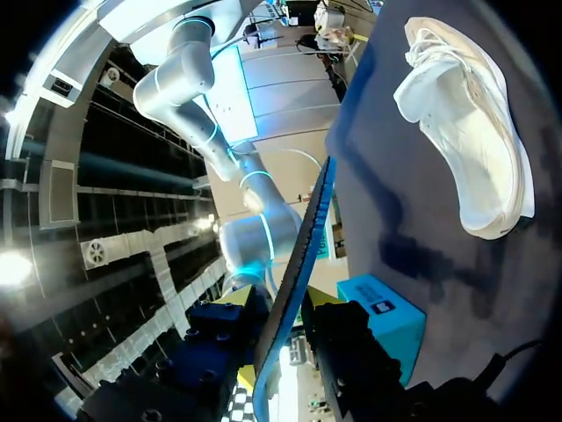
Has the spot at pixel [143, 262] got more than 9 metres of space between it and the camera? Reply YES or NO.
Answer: NO
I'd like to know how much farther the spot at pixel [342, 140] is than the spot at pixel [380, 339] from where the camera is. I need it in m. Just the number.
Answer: 0.41
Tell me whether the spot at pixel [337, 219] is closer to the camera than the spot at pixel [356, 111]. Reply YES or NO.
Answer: NO
